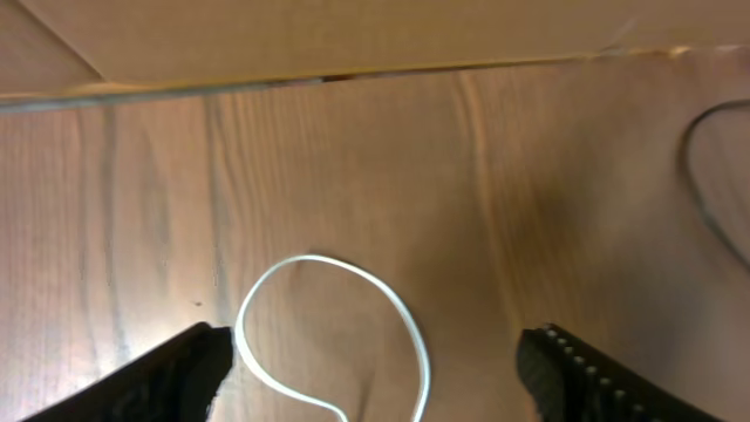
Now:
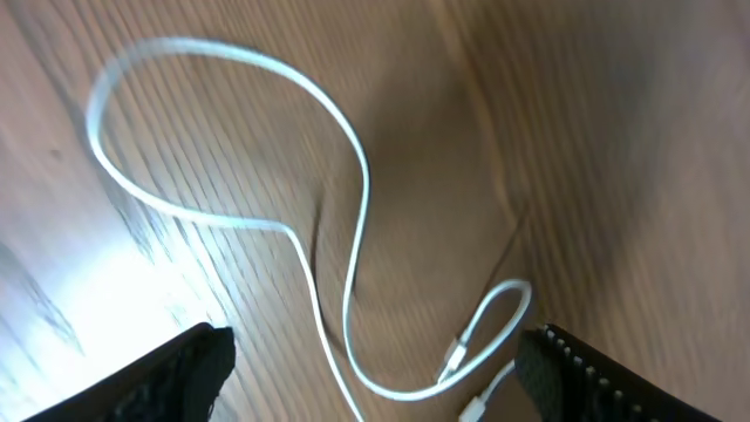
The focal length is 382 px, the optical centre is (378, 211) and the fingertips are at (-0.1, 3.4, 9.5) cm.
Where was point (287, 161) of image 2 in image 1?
[350, 353]
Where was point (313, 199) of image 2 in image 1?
[361, 388]
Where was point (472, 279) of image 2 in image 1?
out of view
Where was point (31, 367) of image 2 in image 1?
out of view
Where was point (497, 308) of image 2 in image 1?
out of view
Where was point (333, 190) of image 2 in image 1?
[382, 383]
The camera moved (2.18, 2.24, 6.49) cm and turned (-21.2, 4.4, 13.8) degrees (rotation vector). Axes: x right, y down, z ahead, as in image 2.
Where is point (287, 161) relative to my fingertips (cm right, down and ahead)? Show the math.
In image 1: (350, 353)
Lens distortion: small
With the camera's turn undone = (350, 353) rotated by (21.2, -4.4, -13.8) degrees = (339, 213)
Disparity in x = 339 - 287 = 52 px
Pixels from centre = 339 - 378 = -39 px
Depth = (focal length × move right - pixels from centre × move ahead) / disparity = (382 × 2.18 - (-39) × 6.49) / 52 = (832.76 - (-253.11)) / 52 = 1085.87 / 52 = 20.9 cm
Right of the camera = (x - centre x) × depth / focal length = (287 - 378) × 20.9 / 382 = -5.0 cm
Down from the camera = (y - centre y) × depth / focal length = (161 - 211) × 20.9 / 382 = -2.7 cm
From the fingertips = (right, down, depth) - fingertips = (-5.0, -2.7, 20.9) - (-0.1, 3.4, 9.5) = (-4.9, -6.1, 11.4) cm
Is that point where the fingertips would close? no
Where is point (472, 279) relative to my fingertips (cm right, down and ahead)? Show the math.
In image 1: out of view, so can't triangulate
Depth ≈ 23.2 cm
Right of the camera = (x - centre x) × depth / focal length = (472 - 378) × 23.2 / 382 = 5.7 cm
Down from the camera = (y - centre y) × depth / focal length = (279 - 211) × 23.2 / 382 = 4.1 cm
From the fingertips = (right, down, depth) - fingertips = (5.7, 4.1, 23.2) - (-0.1, 3.4, 9.5) = (5.8, 0.7, 13.7) cm
Is that point where the fingertips would close? no
